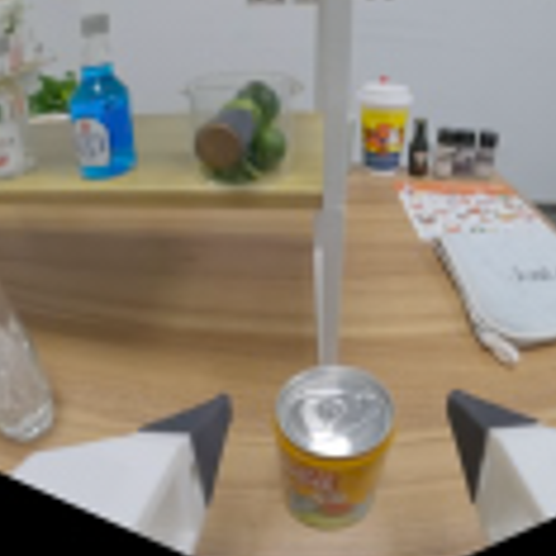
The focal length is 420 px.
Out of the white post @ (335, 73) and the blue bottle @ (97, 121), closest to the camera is the white post.
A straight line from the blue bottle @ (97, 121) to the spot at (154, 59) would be 192.3 cm long.
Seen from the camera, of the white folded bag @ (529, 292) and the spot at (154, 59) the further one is the spot at (154, 59).
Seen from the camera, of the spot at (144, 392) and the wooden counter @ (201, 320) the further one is the wooden counter @ (201, 320).
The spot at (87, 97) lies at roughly 20.6 cm from the camera.
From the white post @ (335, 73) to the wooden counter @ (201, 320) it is 25.8 cm.
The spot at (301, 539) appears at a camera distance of 20.6 cm.
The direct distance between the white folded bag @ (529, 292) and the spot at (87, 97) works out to 40.0 cm.
